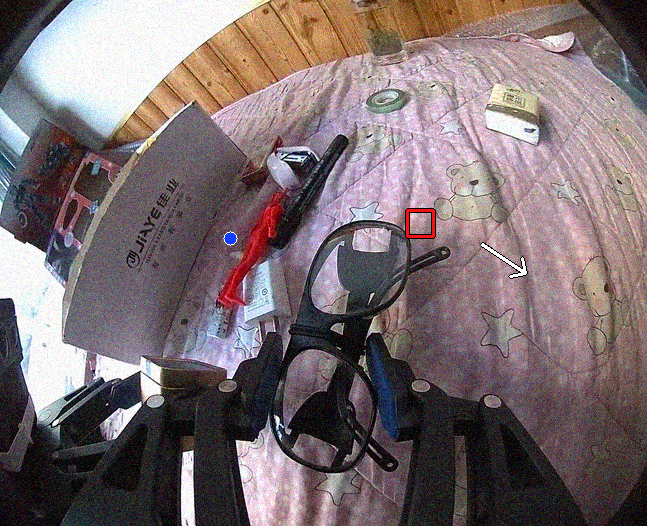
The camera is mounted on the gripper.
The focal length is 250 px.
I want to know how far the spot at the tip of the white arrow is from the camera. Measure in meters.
0.116 meters
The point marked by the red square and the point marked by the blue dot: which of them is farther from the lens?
the point marked by the blue dot
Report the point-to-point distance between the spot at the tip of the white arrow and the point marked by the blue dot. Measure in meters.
0.261 meters
